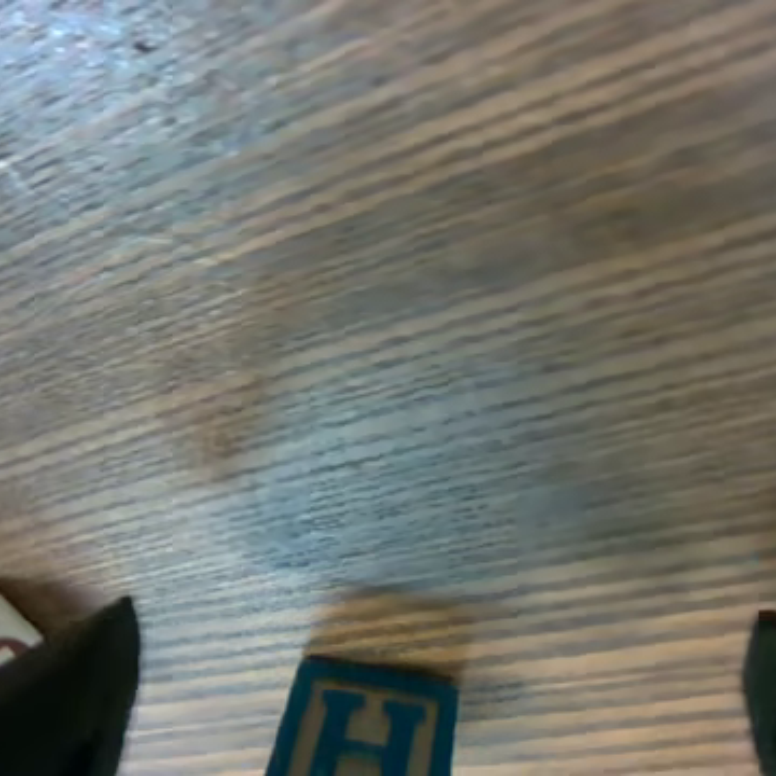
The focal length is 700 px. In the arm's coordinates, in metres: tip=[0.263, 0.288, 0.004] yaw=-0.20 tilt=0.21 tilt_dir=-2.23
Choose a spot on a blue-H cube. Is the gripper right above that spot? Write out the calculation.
Blue-H cube: pixel (369, 723)
Spot straight below the gripper: (450, 552)
Offset right in the picture ≈ -0.012 m
Offset up in the picture ≈ -0.035 m
Picture right, in the arm's axes = (cos(yaw), sin(yaw)) = (cos(-0.20), sin(-0.20)) = (0.980, -0.199)
Picture up, in the arm's axes = (-sin(yaw), cos(yaw)) = (0.199, 0.980)
Move = offset right × picture right + offset up × picture up = -0.012 × (0.980, -0.199) + (-0.035) × (0.199, 0.980) = (-0.019, -0.032) m
New position = tip + move = (0.263, 0.288) + (-0.019, -0.032) = (0.244, 0.256) m
Length of the move = √((-0.019)² + (-0.032)²) = 0.037 m
Lined up (within 0.02 m)? 0.037 ≥ 0.02, so no
